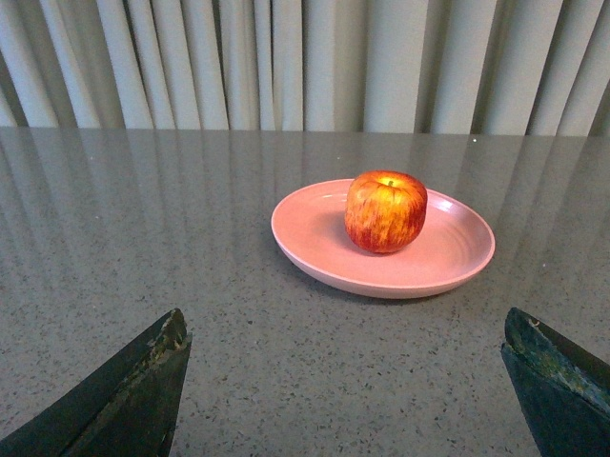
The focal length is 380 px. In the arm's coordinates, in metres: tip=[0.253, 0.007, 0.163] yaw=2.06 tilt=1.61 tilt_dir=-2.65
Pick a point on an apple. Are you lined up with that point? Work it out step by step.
Apple: at (386, 210)
Going straight down, the gripper lands: below the image
Offset right in the image ≈ 0.056 m
Offset up in the image ≈ 0.191 m
Image right, in the arm's axes = (cos(yaw), sin(yaw)) = (cos(2.06), sin(2.06)) = (-0.470, 0.883)
Image up, in the arm's axes = (-sin(yaw), cos(yaw)) = (-0.883, -0.470)
Move = offset right × image right + offset up × image up = 0.056 × (-0.470, 0.883) + 0.191 × (-0.883, -0.470) = (-0.195, -0.040) m
Goal = tip + move = (0.253, 0.007) + (-0.195, -0.040) = (0.058, -0.033) m
Distance to move = √((-0.195)² + (-0.040)²) = 0.199 m
Lined up (within 0.02 m)? 0.199 ≥ 0.02, so no
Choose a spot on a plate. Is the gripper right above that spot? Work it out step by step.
Plate: at (448, 262)
Going straight down, the gripper lands: below the image
Offset right in the image ≈ 0.118 m
Offset up in the image ≈ 0.196 m
Image right, in the arm's axes = (cos(yaw), sin(yaw)) = (cos(2.06), sin(2.06)) = (-0.470, 0.883)
Image up, in the arm's axes = (-sin(yaw), cos(yaw)) = (-0.883, -0.470)
Move = offset right × image right + offset up × image up = 0.118 × (-0.470, 0.883) + 0.196 × (-0.883, -0.470) = (-0.229, 0.012) m
Goal = tip + move = (0.253, 0.007) + (-0.229, 0.012) = (0.024, 0.019) m
Distance to move = √((-0.229)² + 0.012²) = 0.229 m
Lined up (within 0.02 m)? 0.229 ≥ 0.02, so no
